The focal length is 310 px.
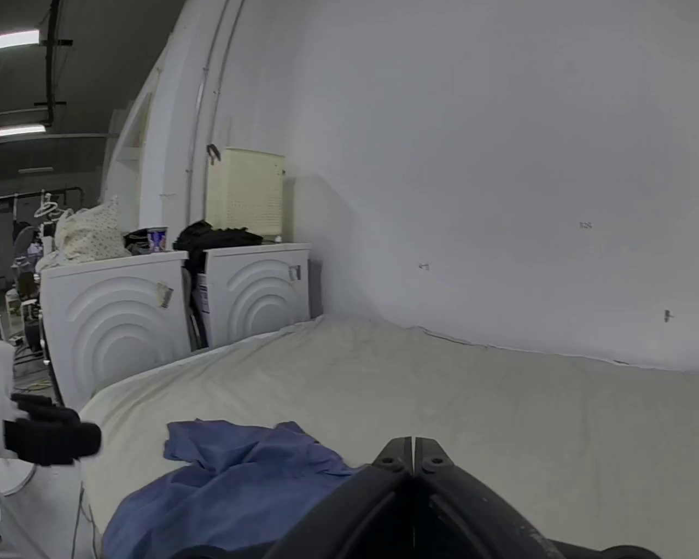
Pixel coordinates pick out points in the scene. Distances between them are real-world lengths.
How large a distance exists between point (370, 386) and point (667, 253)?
105.7 cm

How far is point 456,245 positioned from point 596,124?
73.4 centimetres

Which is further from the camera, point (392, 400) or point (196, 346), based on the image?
point (196, 346)

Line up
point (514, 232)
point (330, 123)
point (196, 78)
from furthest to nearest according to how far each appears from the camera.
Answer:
point (196, 78) > point (330, 123) > point (514, 232)

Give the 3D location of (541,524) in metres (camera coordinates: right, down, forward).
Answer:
(0.232, 0.322, 0.262)

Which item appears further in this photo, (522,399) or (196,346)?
(196,346)

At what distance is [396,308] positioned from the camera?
1.412 meters

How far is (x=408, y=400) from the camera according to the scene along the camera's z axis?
2.140 feet

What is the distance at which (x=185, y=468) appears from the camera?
40.4 centimetres

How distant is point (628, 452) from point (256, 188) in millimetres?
1779

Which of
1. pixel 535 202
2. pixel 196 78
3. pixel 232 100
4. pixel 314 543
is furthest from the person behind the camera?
pixel 232 100

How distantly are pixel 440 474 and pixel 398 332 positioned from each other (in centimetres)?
112.9

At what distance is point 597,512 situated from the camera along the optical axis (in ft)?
0.799

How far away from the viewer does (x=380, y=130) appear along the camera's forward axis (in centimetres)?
139.7

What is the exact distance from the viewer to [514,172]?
1.003m

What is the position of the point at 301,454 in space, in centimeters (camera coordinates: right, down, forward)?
(-8.9, 27.4, 44.4)

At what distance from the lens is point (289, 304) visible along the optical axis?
152.0cm

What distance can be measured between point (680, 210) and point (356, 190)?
4.601 ft

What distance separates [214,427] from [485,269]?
103.5 cm

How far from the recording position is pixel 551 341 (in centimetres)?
94.9

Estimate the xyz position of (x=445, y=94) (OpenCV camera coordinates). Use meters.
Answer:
(0.371, -0.814, 1.157)

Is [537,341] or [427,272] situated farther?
[427,272]

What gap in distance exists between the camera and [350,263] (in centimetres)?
158.5
